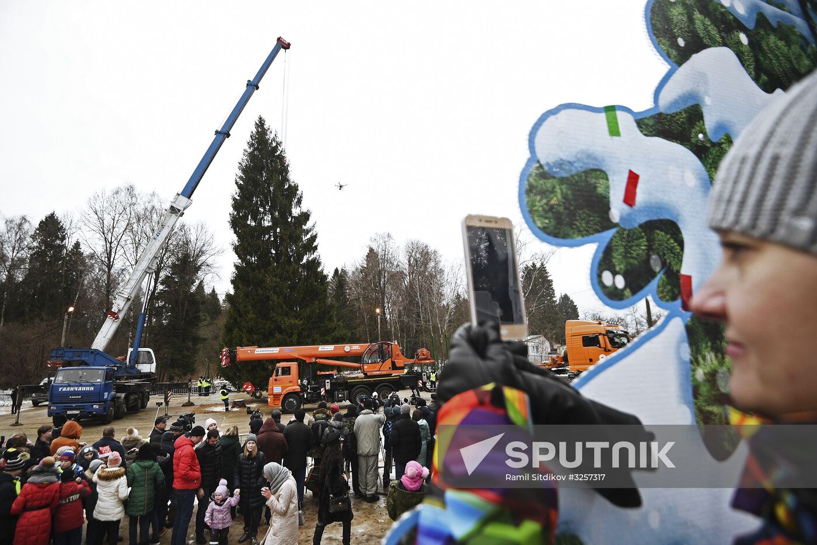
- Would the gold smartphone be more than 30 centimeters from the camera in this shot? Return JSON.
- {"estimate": true}
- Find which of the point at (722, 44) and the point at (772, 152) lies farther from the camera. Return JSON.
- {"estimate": "point at (722, 44)"}
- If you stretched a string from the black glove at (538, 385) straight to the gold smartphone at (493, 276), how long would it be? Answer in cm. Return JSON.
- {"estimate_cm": 12.5}
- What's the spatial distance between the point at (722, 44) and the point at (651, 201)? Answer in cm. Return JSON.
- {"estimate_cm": 21.5}
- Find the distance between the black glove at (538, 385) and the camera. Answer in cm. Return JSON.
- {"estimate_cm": 52.0}
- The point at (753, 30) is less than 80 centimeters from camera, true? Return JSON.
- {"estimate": true}
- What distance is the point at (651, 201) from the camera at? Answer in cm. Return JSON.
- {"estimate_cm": 57.4}
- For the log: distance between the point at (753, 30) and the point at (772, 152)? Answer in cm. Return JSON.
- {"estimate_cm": 21.7}
